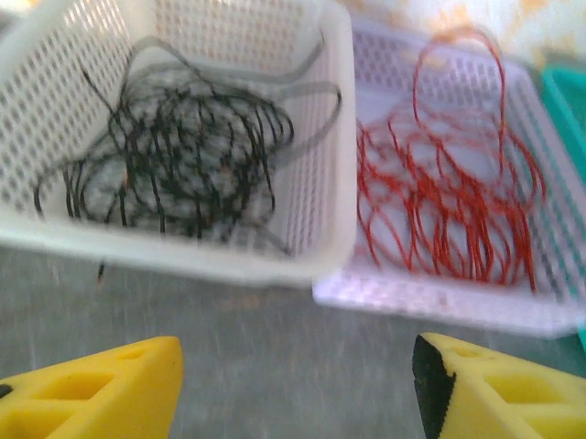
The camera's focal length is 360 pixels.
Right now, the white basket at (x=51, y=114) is 11.9 inches from the gripper tips.
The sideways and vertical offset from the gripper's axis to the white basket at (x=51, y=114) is 7.8 inches to the left and 0.9 inches up.
